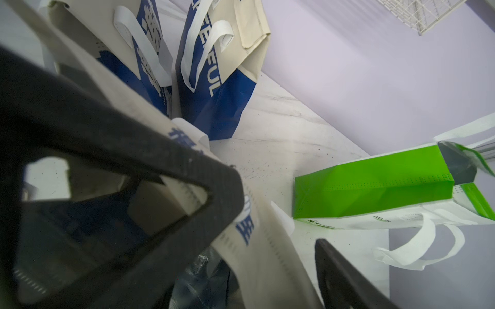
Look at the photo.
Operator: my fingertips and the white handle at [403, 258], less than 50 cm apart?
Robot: yes
